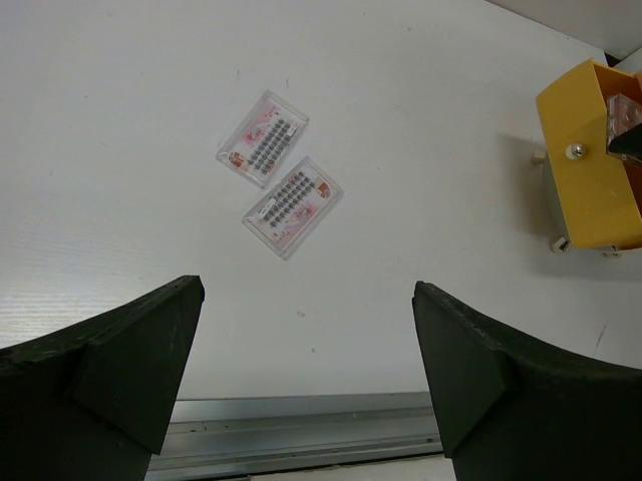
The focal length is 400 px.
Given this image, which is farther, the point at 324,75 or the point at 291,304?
the point at 324,75

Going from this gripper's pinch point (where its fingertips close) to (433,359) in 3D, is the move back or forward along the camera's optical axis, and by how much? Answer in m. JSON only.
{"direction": "back", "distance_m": 0.026}

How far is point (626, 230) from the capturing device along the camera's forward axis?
1.428 ft

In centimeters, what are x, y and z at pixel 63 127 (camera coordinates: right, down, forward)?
(-25.6, -11.6, 38.8)

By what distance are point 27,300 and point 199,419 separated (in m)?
0.183

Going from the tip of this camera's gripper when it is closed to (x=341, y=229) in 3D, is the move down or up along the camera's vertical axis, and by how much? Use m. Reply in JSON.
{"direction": "up", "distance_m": 0.034}

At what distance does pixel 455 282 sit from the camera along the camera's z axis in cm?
51.4

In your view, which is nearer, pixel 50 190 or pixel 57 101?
pixel 50 190

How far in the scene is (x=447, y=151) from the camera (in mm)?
579

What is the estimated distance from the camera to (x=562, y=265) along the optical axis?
60.2 cm

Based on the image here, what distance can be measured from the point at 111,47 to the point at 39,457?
0.480 meters

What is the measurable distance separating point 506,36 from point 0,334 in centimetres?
87.0

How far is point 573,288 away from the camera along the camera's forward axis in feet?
1.958

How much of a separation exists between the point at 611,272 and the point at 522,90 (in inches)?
13.65

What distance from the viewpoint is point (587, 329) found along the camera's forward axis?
0.582m

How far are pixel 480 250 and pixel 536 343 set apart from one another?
49.2cm

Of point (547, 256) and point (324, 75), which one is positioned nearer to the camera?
point (324, 75)

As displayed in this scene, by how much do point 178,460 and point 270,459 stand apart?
86mm

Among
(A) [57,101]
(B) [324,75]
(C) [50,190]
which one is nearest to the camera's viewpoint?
(C) [50,190]

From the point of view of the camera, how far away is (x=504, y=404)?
0.077m

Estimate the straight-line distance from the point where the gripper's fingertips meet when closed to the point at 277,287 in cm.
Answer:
27.7

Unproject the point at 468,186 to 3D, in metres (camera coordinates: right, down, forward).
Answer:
(0.216, -0.084, 0.575)

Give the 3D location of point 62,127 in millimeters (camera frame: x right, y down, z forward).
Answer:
(-257, -116, 387)

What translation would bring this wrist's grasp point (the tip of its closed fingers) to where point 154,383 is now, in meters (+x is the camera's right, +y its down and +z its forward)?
(-0.041, 0.023, -0.039)

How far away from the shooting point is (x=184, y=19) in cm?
47.7

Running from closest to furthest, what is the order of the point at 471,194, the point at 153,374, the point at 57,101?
the point at 153,374 < the point at 57,101 < the point at 471,194

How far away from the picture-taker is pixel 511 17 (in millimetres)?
758
